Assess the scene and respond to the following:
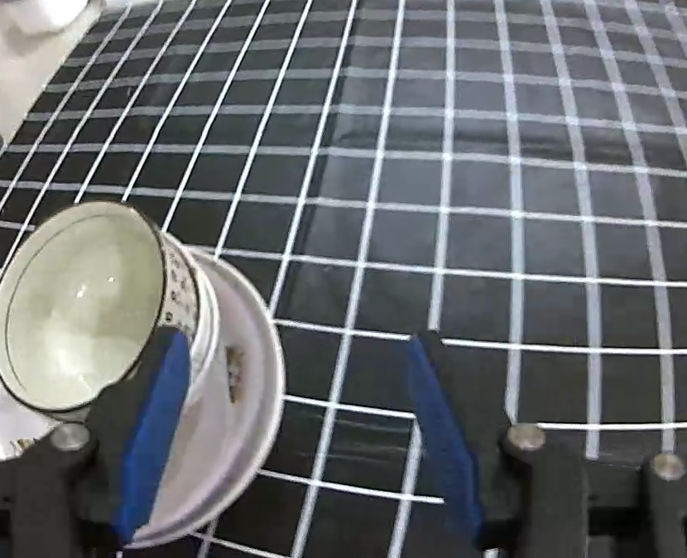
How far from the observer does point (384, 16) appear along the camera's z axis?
457 millimetres

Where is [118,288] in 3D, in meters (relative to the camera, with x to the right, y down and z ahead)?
(-0.109, 0.007, 0.230)

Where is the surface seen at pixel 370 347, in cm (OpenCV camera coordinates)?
(1.6, 4.1, 30.4)

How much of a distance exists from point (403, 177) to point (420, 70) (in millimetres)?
120

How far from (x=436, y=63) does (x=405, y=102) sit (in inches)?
2.24

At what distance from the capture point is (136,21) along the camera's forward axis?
52.8 centimetres

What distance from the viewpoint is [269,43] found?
0.461m

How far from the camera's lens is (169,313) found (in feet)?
0.642

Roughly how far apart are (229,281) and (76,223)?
94mm

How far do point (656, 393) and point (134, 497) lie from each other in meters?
0.293

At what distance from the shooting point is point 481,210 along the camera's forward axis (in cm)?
33.7

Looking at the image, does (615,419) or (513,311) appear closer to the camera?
(615,419)

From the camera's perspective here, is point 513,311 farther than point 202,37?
No

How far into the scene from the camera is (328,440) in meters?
0.280

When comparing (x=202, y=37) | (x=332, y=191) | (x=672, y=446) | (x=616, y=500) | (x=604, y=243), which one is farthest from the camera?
(x=202, y=37)

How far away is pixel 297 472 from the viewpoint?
0.273 metres

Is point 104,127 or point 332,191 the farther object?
point 104,127

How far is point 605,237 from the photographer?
313mm

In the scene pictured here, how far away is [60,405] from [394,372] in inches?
7.18

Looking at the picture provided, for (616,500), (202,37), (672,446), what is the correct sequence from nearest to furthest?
(616,500) < (672,446) < (202,37)

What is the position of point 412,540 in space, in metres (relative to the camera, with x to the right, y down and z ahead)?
(0.039, 0.142, 0.246)

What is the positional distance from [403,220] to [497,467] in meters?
0.275

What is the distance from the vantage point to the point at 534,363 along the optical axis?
284 mm
